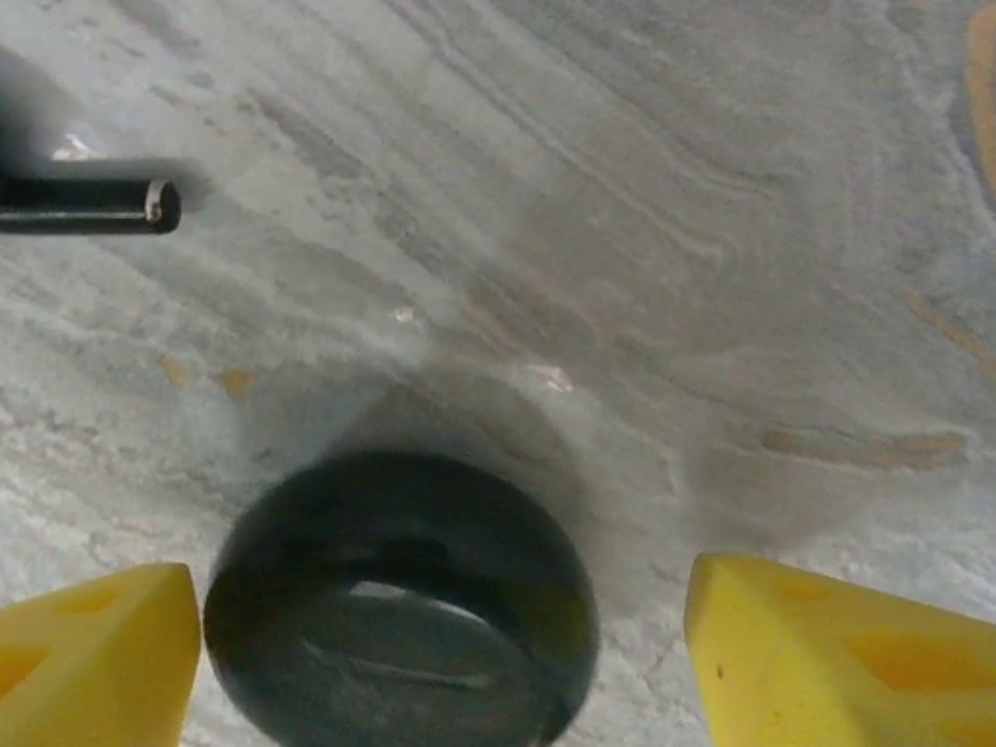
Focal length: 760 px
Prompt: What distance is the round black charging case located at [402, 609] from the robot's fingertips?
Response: Approx. 1.4 centimetres.

